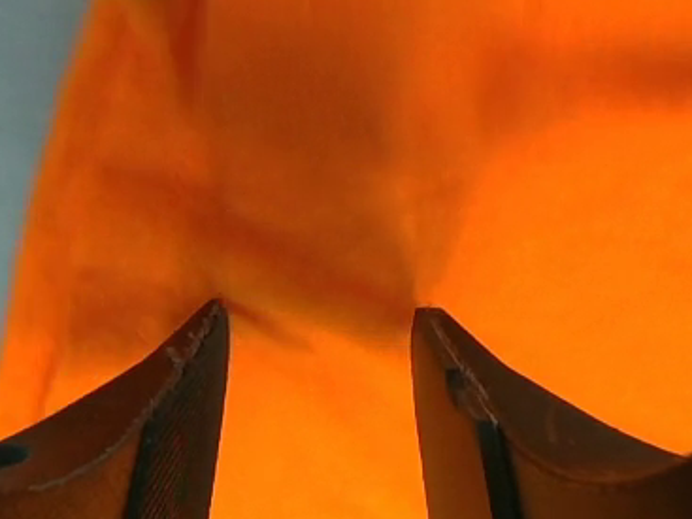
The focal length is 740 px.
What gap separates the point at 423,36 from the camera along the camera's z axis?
4.96 inches

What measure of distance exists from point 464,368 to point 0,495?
0.074 meters

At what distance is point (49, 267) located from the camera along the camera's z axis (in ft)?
0.455

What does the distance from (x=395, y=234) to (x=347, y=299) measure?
0.017 meters

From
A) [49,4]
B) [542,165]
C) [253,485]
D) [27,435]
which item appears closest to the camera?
[27,435]

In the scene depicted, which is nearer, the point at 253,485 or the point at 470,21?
the point at 470,21

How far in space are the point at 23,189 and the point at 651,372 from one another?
144mm

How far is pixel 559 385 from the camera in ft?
0.574

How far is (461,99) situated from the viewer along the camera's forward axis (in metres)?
0.133

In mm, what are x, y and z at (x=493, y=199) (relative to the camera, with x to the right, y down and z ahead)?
(29, -12, 144)

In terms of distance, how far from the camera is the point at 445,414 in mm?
105

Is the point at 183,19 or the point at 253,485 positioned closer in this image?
the point at 183,19

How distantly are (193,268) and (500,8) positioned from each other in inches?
2.91

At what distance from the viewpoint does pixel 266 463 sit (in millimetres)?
172

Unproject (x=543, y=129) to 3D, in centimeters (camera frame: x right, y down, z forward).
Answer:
(3.7, -2.5, 13.9)

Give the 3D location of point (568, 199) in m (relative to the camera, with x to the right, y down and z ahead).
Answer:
(0.044, -0.012, 0.147)

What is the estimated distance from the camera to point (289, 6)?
0.395 feet

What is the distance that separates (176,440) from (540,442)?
44 mm

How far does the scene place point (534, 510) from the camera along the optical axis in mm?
63

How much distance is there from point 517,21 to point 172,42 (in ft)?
0.195

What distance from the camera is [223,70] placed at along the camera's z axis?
0.124 metres

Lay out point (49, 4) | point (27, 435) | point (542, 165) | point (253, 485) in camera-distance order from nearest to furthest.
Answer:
1. point (27, 435)
2. point (49, 4)
3. point (542, 165)
4. point (253, 485)

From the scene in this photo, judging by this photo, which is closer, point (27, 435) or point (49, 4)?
point (27, 435)
